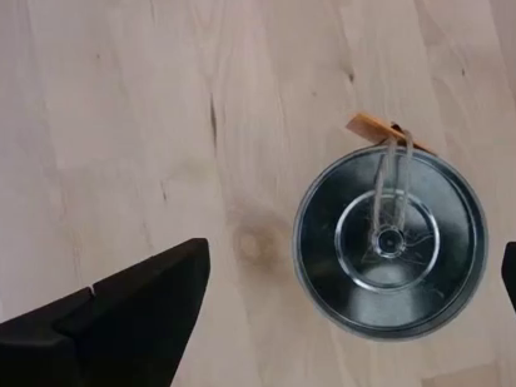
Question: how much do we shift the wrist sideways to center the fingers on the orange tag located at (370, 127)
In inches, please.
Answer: right 0.5 in

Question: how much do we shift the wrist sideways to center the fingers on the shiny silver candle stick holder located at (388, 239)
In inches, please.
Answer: right 0.7 in

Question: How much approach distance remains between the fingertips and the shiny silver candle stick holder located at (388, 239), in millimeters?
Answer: 44 mm

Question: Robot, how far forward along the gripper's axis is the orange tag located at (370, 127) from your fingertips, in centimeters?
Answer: 6.9 cm

